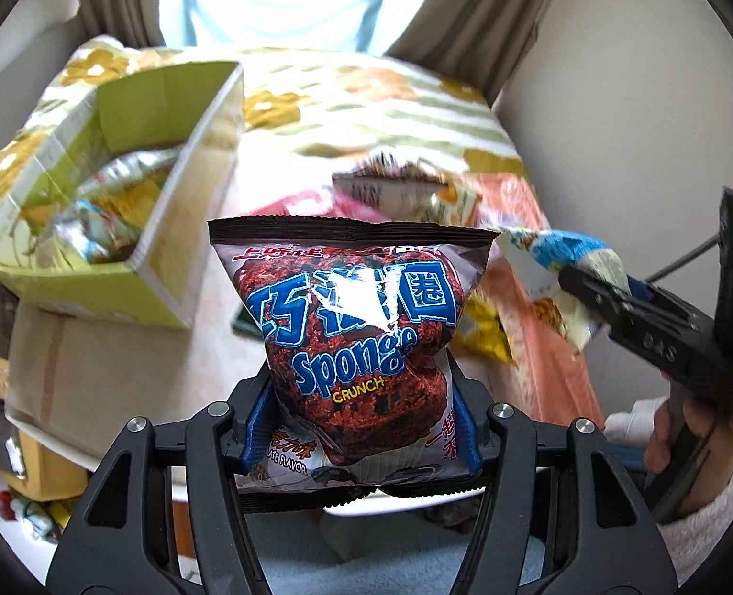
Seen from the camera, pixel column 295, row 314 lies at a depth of 3.2 inches.
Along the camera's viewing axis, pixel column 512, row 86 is 37.0 inches out.
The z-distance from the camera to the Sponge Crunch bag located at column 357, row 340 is 3.0 inches.
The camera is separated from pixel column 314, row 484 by 3.0 inches.
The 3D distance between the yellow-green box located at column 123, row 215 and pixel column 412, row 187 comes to 10.9 inches.
